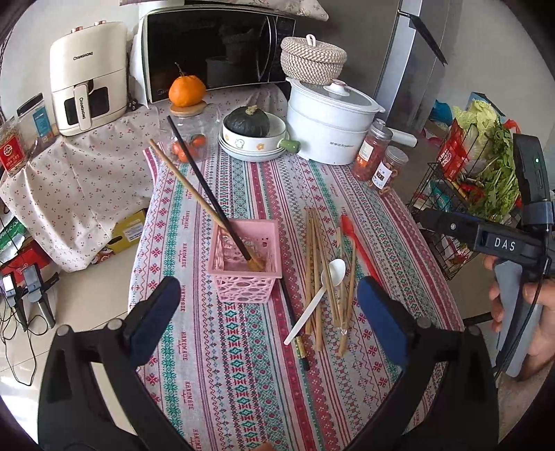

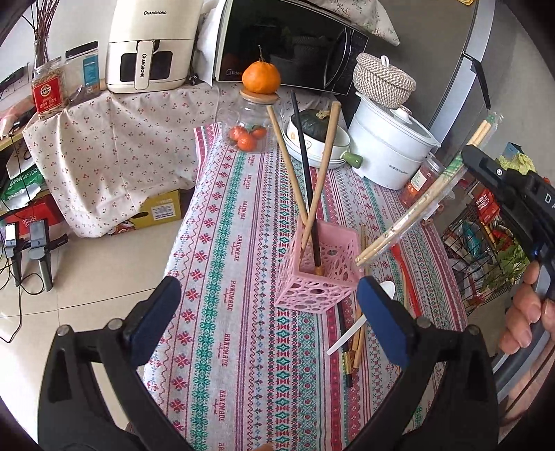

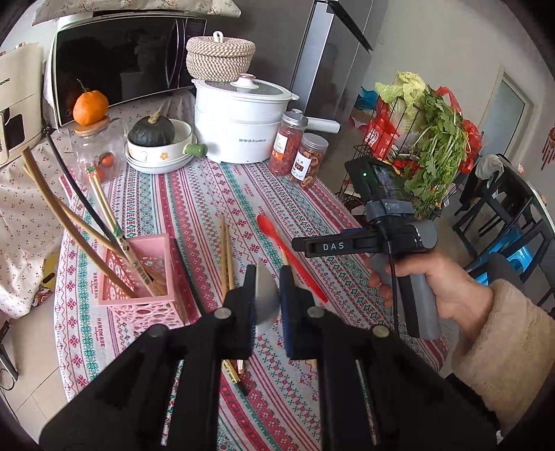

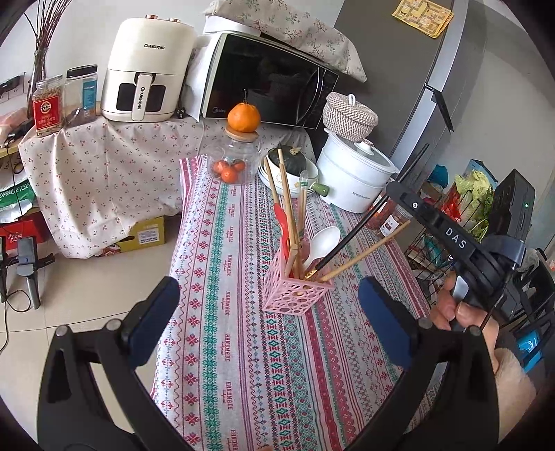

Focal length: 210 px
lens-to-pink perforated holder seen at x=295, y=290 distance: 269 mm
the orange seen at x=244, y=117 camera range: 443 mm
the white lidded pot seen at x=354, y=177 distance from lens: 522 mm
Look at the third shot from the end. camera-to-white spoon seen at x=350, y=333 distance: 237 mm
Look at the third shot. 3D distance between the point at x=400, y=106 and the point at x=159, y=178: 568 mm
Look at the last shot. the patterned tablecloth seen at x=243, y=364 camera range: 235 mm
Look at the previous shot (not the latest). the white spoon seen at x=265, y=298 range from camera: 118 mm
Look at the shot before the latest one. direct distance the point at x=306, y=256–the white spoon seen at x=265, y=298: 102 mm
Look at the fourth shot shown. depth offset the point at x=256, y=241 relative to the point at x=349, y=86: -346 mm
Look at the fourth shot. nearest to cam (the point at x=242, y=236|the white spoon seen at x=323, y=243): The white spoon seen at x=323, y=243
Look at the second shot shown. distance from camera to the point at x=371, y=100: 431 mm
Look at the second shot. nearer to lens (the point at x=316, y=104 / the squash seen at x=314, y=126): The squash seen at x=314, y=126
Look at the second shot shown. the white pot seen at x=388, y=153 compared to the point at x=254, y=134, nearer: The white pot seen at x=388, y=153
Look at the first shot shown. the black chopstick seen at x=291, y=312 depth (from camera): 278 mm
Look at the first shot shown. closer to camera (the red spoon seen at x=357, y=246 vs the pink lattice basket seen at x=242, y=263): The pink lattice basket
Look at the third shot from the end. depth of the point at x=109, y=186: 452 mm
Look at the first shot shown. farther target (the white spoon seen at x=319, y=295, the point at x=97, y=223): The point at x=97, y=223
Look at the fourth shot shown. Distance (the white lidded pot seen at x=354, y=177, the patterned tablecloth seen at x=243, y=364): 491 mm
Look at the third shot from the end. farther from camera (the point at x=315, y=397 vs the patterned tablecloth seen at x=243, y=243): The patterned tablecloth seen at x=243, y=243
